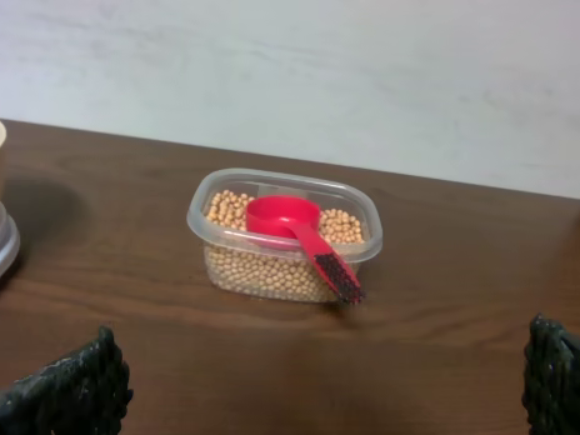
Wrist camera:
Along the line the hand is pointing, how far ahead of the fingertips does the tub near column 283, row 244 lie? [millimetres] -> 196 millimetres
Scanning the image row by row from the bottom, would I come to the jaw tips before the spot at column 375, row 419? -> no
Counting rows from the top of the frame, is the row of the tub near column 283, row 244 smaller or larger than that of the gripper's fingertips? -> smaller
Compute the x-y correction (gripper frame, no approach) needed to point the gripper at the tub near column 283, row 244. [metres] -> left 0.025 metres / down 0.069 metres
